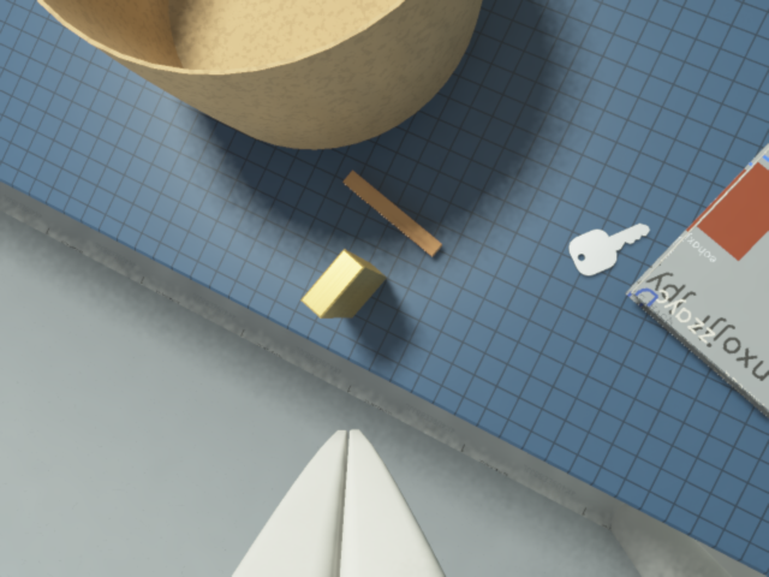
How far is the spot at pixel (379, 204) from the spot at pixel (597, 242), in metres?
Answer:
0.113
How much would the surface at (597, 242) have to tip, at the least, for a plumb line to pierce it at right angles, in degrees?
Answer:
0
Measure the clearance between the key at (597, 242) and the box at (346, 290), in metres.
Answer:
0.094
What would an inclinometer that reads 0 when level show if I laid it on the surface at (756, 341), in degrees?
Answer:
0
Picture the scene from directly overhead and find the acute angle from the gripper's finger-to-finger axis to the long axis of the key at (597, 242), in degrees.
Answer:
22
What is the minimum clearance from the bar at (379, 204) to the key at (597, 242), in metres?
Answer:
0.064
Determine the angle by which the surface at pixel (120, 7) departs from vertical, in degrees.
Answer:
5
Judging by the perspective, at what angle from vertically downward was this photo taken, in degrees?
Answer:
8
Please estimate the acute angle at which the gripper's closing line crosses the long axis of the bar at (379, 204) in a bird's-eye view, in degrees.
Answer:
42
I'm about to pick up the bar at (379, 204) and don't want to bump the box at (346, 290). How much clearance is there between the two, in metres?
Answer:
0.023
